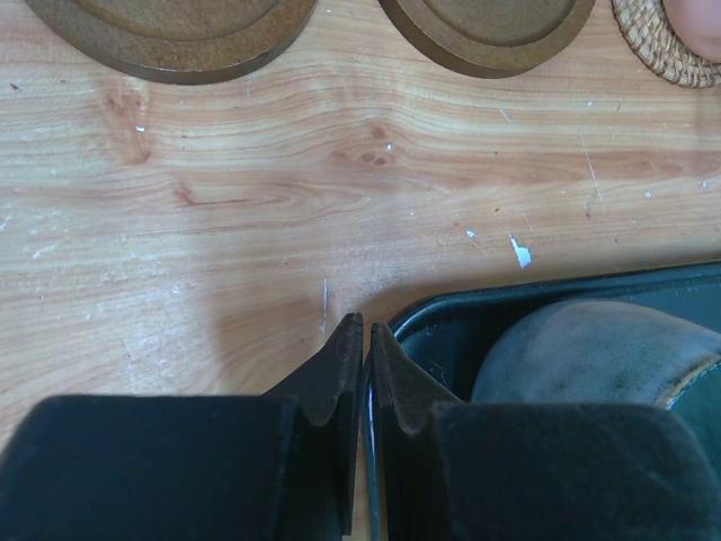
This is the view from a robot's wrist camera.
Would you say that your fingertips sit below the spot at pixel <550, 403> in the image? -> no
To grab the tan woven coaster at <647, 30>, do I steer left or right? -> right
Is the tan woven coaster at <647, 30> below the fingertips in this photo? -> no
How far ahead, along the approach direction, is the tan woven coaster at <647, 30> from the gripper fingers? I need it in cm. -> 14.5 centimetres
